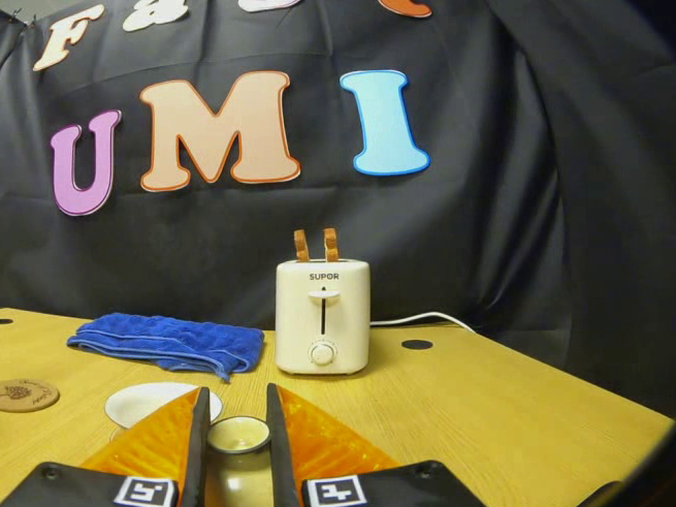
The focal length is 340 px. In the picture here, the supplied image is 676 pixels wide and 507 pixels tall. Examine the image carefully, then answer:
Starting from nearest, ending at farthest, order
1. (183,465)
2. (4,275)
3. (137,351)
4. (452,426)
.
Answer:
(183,465) → (452,426) → (137,351) → (4,275)

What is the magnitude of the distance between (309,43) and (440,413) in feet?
3.288

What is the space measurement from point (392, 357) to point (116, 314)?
1.750 feet

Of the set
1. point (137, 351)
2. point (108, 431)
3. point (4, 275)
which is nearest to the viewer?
point (108, 431)

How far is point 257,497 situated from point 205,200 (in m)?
0.790

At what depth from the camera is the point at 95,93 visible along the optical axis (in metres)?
0.703

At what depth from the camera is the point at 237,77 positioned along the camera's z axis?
75.3 centimetres

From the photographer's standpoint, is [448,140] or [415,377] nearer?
[415,377]

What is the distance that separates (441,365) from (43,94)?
1.434m

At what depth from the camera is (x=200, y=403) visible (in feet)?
0.399

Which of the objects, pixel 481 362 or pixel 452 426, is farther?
pixel 481 362

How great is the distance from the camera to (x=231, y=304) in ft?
2.606

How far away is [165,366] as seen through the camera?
0.421 meters

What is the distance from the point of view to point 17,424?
0.542 ft

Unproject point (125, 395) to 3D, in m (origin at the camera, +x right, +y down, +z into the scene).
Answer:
(-0.169, 0.142, 0.212)

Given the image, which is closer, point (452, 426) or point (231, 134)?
point (452, 426)

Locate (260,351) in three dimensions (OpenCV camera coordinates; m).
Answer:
(-0.126, 0.194, 0.539)

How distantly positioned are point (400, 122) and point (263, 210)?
17.74 inches

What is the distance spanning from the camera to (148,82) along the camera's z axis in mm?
716

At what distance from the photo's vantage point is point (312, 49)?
781 mm

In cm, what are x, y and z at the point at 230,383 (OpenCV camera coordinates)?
(-13.8, 20.8, 41.0)

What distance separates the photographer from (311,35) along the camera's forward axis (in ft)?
2.555

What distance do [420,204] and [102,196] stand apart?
844 mm
